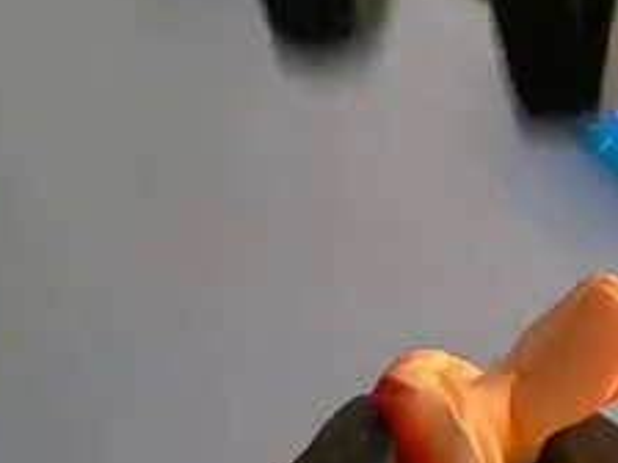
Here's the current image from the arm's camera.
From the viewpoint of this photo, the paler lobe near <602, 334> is 94 mm away.
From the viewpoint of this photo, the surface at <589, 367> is 94 mm away.
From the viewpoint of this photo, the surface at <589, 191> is 559 mm away.
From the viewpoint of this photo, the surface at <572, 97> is 124 mm away.
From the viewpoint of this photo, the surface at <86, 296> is 300 mm away.
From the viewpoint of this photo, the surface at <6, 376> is 268 mm away.
